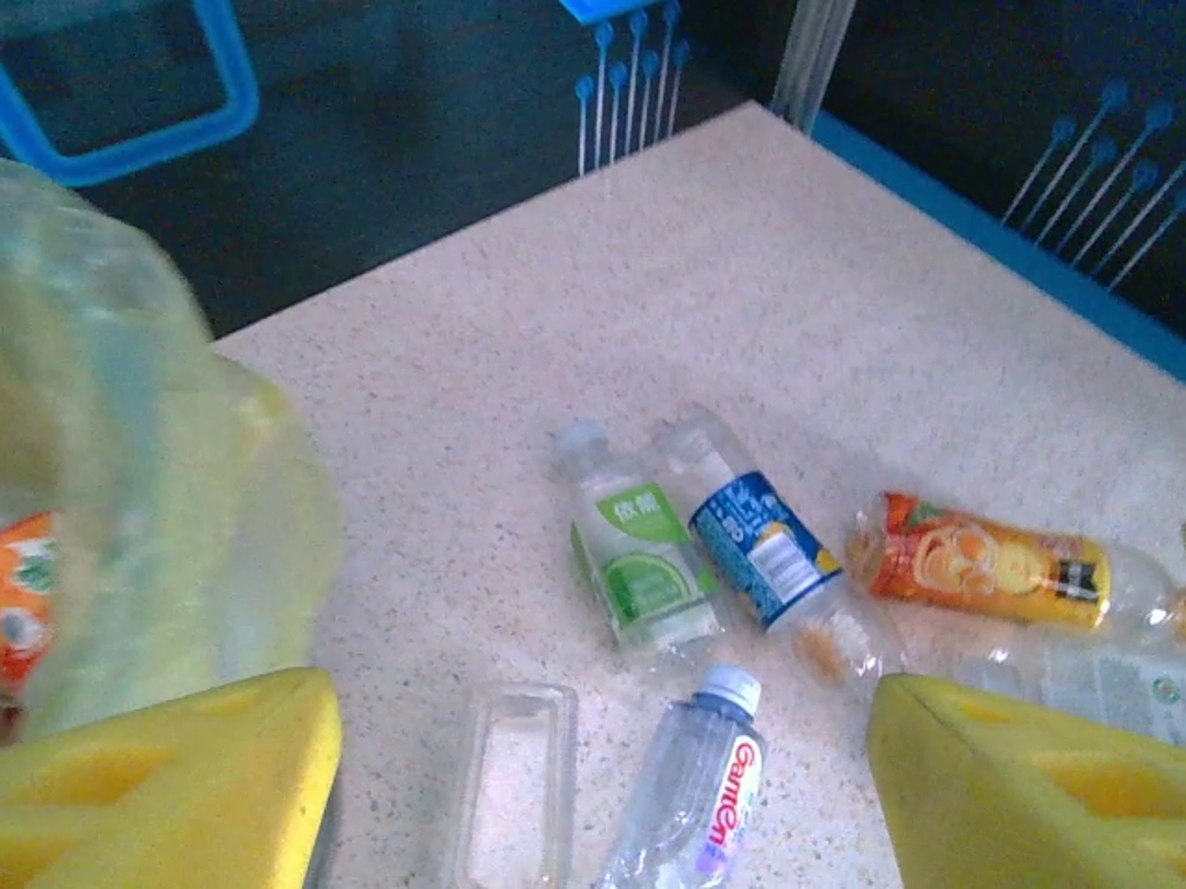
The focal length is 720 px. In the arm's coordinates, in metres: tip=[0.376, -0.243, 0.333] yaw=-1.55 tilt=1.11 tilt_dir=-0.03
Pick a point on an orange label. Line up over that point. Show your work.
Orange label: pixel (15, 621)
Spot straight below the gripper: below the image
Gap right in the image ≈ -0.169 m
Gap up in the image ≈ 0.057 m
Image right, in the arm's axes = (cos(yaw), sin(yaw)) = (cos(-1.55), sin(-1.55)) = (0.021, -1.000)
Image up, in the arm's axes = (-sin(yaw), cos(yaw)) = (1.000, 0.021)
Move = gap right * image right + gap up * image up = -0.169 * (0.021, -1.000) + 0.057 * (1.000, 0.021) = (0.053, 0.170) m
Goal = tip + move = (0.376, -0.243) + (0.053, 0.170) = (0.429, -0.073) m
Length of the move = sqrt(0.053^2 + 0.170^2) = 0.178 m
Lined up before moving (within 0.02 m)? 0.178 >= 0.02, so no
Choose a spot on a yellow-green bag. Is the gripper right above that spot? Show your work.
Yellow-green bag: pixel (130, 482)
Spot straight below the gripper: below the image
Gap right in the image ≈ -0.094 m
Gap up in the image ≈ 0.052 m
Image right, in the arm's axes = (cos(yaw), sin(yaw)) = (cos(-1.55), sin(-1.55)) = (0.021, -1.000)
Image up, in the arm's axes = (-sin(yaw), cos(yaw)) = (1.000, 0.021)
Move = gap right * image right + gap up * image up = -0.094 * (0.021, -1.000) + 0.052 * (1.000, 0.021) = (0.050, 0.095) m
Goal = tip + move = (0.376, -0.243) + (0.050, 0.095) = (0.426, -0.148) m
Length of the move = sqrt(0.050^2 + 0.095^2) = 0.107 m
Lined up (within 0.02 m)? 0.107 >= 0.02, so no
